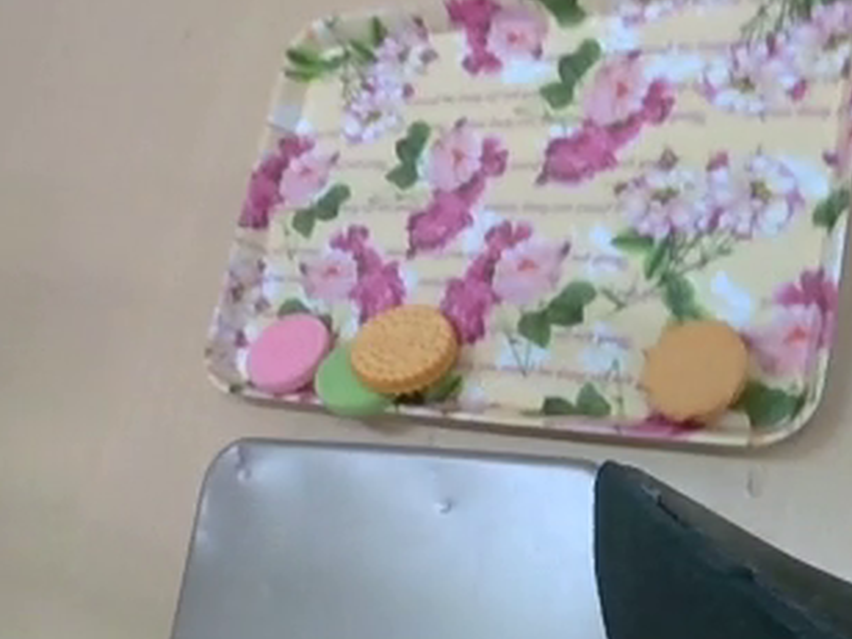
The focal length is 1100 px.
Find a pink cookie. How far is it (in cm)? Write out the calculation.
Pixel: (286, 352)
Edge pixels: (268, 390), (306, 313)
Size in pixels = sqrt((306 - 268)^2 + (390 - 313)^2) = 86 px
Actual size ≈ 4.3 cm
Depth = focal length * actual size / size in pixels = 1100 * 4.3 / 86 = 55.0 cm
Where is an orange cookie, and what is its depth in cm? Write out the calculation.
Pixel: (695, 369)
Edge pixels: (643, 372), (751, 372)
Size in pixels = 751 - 643 = 108 px
Actual size ≈ 3.9 cm
Depth = focal length * actual size / size in pixels = 1100 * 3.9 / 108 = 39.7 cm
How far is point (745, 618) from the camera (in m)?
0.096
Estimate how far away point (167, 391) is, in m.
0.587
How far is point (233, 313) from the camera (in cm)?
56.6
